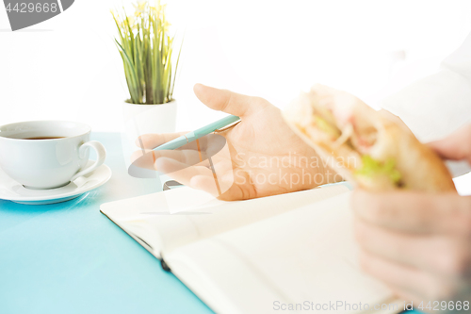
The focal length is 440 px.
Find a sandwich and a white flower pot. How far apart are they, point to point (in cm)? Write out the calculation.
Sandwich: at (365, 142), depth ~ 28.6 cm
White flower pot: at (145, 123), depth ~ 56.9 cm
Difference in the image plane ~ 20.4 cm
Depth difference = 56.9 - 28.6 = 28.3 cm
Distance = sqrt(difference in the image plane**2 + depth difference**2) = sqrt(20.4**2 + 28.3**2) = 34.9 cm
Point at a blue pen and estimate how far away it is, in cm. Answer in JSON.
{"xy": [198, 133], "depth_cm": 46.4}
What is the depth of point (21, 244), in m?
0.347
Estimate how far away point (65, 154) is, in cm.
40.9
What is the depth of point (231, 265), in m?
0.296
